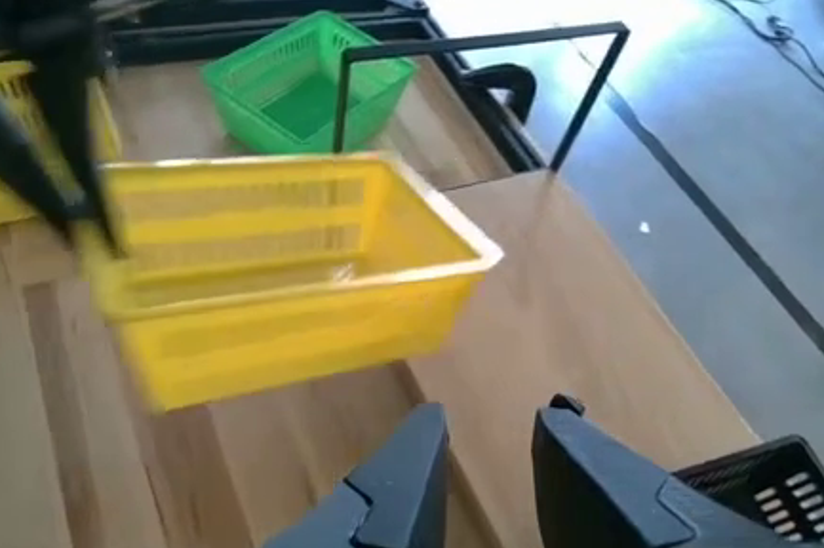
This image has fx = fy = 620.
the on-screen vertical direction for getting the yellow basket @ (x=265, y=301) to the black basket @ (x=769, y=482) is down
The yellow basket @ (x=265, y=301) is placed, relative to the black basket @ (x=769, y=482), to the left in this shot.
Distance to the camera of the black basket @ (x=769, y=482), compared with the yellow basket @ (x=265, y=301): farther.
